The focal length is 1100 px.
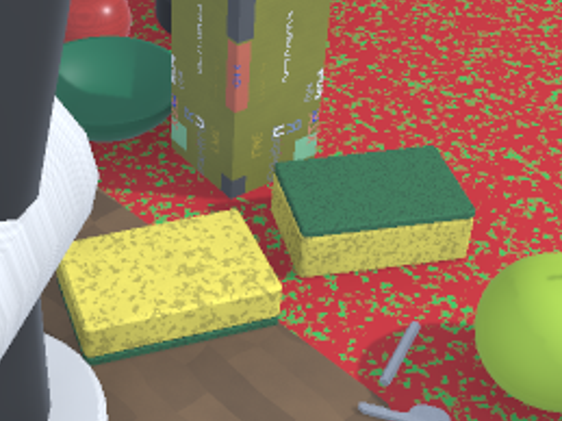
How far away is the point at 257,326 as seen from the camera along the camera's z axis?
0.61 metres

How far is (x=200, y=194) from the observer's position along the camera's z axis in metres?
0.71

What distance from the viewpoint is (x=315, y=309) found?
0.63 metres

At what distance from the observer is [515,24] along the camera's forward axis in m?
0.90
